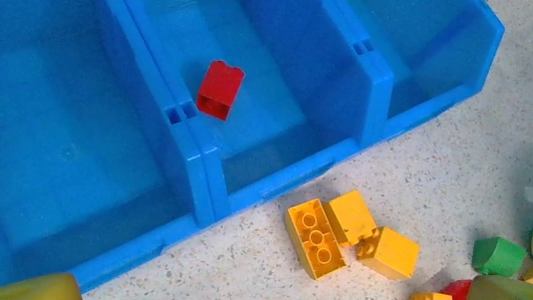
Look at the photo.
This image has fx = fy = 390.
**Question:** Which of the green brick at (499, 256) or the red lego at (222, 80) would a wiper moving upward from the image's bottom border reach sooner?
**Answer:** the green brick

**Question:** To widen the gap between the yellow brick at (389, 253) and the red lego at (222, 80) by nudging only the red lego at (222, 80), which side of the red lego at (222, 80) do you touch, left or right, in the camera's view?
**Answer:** right

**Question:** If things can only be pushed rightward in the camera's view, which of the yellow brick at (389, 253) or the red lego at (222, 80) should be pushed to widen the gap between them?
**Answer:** the yellow brick

